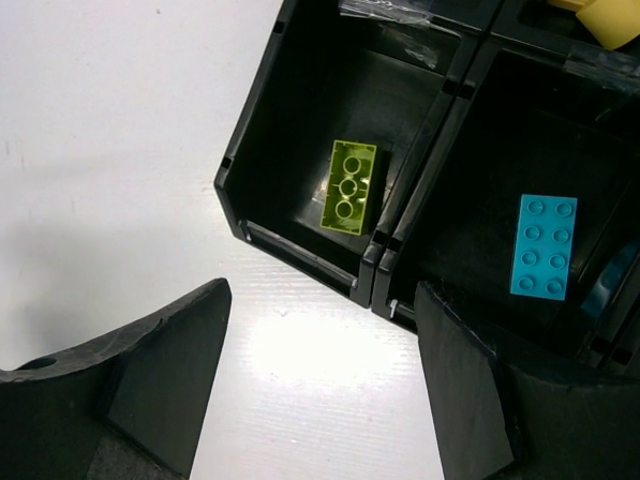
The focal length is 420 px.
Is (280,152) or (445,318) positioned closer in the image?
(445,318)

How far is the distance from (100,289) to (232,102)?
0.23 m

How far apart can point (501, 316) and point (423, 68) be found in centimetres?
18.1

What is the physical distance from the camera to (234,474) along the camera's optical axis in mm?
372

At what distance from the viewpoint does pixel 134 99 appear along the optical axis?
39.8 cm

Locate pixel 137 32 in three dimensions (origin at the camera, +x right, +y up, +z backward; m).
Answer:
(-0.169, 0.193, -0.394)

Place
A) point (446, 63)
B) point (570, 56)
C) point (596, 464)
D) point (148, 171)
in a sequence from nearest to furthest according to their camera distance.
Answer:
1. point (596, 464)
2. point (570, 56)
3. point (446, 63)
4. point (148, 171)

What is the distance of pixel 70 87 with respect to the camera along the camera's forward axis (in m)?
0.43

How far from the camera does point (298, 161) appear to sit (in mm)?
330

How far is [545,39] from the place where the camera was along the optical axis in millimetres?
197

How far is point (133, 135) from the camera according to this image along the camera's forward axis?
0.40m

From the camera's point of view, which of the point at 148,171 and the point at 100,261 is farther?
the point at 100,261

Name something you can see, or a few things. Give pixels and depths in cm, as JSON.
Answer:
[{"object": "tray", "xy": [307, 102], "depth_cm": 30.8}]

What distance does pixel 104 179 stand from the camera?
416 millimetres

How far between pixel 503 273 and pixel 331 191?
13.2 centimetres

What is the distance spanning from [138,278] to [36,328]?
15.7cm

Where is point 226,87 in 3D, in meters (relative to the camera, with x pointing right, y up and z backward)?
(-0.079, 0.130, -0.360)

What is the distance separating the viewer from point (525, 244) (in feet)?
0.85
